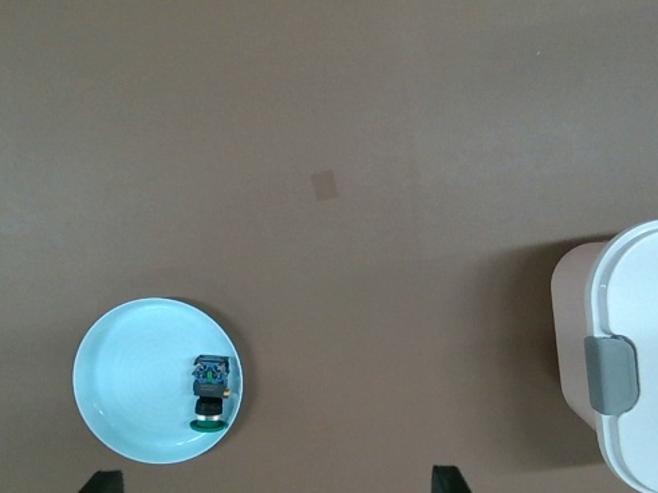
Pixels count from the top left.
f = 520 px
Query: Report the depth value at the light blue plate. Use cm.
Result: 58 cm.
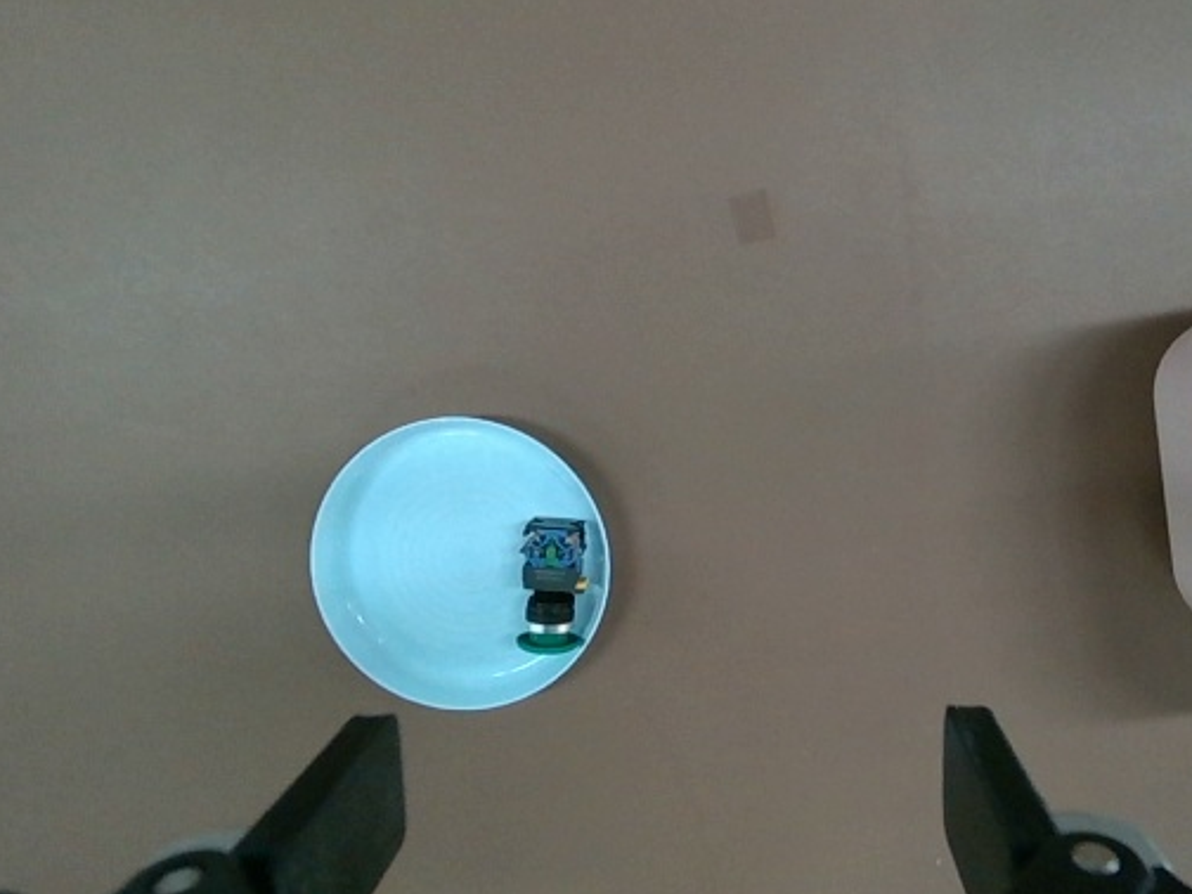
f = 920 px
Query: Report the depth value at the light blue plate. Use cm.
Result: 58 cm.
